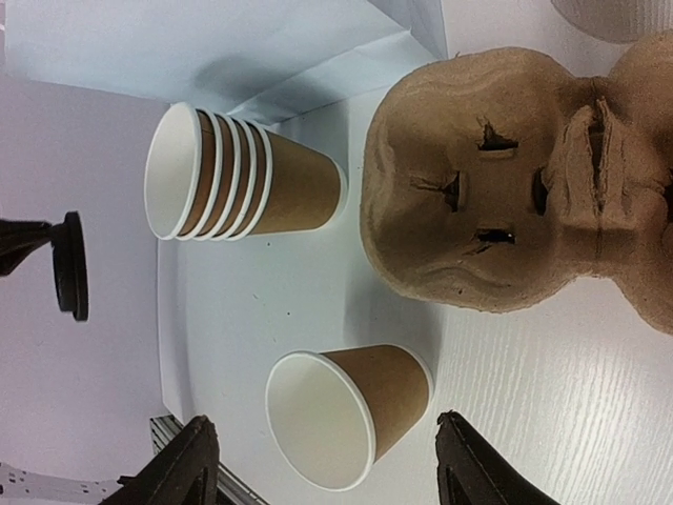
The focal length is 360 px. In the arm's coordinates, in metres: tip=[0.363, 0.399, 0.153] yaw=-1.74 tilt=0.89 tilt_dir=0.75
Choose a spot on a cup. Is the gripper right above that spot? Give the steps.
Cup: pixel (340, 405)
Spot straight below the gripper: (501, 338)
Offset right in the image ≈ -0.074 m
Offset up in the image ≈ -0.037 m
Image right, in the arm's axes = (cos(yaw), sin(yaw)) = (cos(-1.74), sin(-1.74)) = (-0.168, -0.986)
Image up, in the arm's axes = (-sin(yaw), cos(yaw)) = (0.986, -0.168)
Move = offset right × image right + offset up × image up = -0.074 × (-0.168, -0.986) + (-0.037) × (0.986, -0.168) = (-0.024, 0.079) m
Goal = tip + move = (0.363, 0.399) + (-0.024, 0.079) = (0.339, 0.478) m
Distance to move = √((-0.024)² + 0.079²) = 0.083 m
Lined up (within 0.02 m)? 0.083 ≥ 0.02, so no
